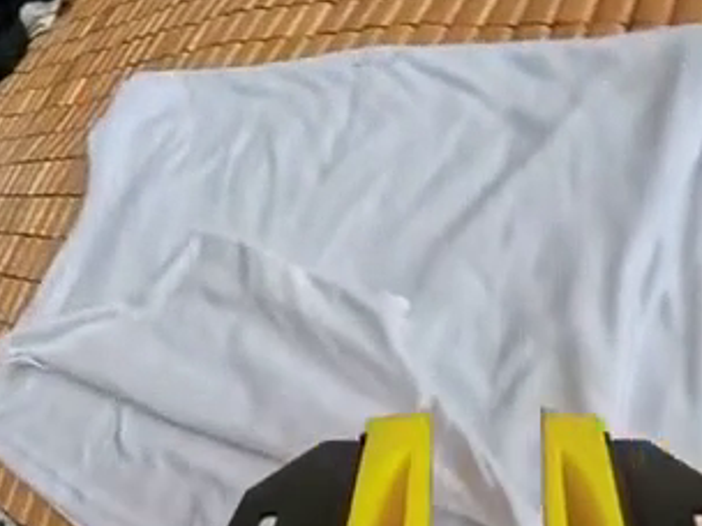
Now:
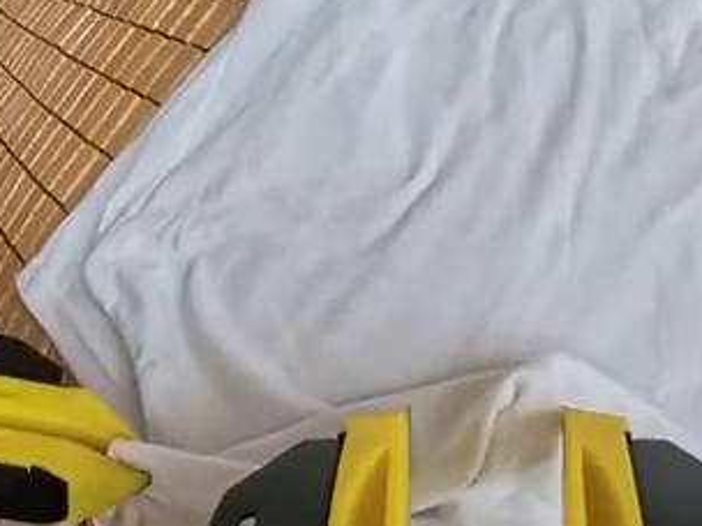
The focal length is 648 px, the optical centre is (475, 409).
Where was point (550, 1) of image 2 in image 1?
[257, 147]
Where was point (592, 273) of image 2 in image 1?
[287, 295]
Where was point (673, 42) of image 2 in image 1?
[325, 152]
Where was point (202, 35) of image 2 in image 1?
[63, 230]
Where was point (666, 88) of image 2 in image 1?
[322, 176]
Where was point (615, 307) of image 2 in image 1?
[300, 309]
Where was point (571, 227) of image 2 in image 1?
[274, 274]
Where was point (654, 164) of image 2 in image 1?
[316, 223]
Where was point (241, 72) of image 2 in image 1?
[86, 246]
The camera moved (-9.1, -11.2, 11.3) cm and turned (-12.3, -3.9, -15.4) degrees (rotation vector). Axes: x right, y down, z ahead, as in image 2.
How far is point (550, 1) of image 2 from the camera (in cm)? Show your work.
Match in image 1: (257, 147)
Lens distortion: too large to triangulate
Depth by eye ≈ 25.2 cm
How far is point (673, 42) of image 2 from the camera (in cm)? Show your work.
Match in image 1: (325, 152)
Lens distortion: too large to triangulate
Depth by eye ≈ 23.0 cm
